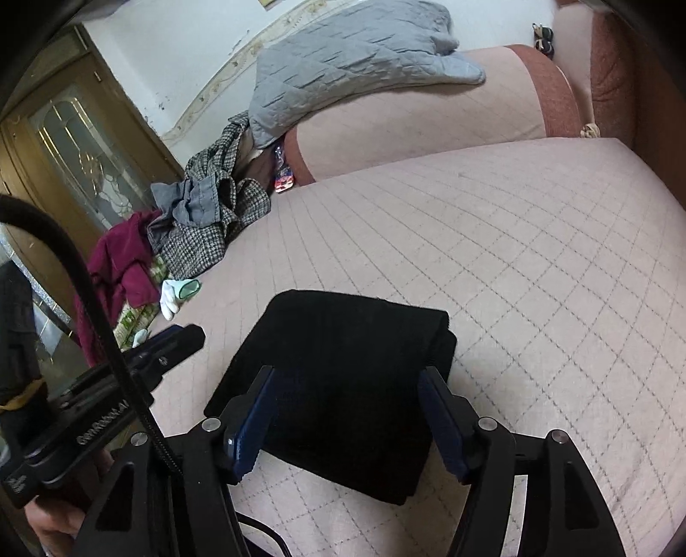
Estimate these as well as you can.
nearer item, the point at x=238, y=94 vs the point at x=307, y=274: The point at x=307, y=274.
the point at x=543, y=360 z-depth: 13.8 cm.
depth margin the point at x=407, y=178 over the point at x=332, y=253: 6.1 cm.
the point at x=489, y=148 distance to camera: 37.6 cm.
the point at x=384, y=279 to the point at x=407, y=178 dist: 24.6 cm.
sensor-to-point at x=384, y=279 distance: 26.9 cm.
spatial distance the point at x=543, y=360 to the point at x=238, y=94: 118.4 cm.
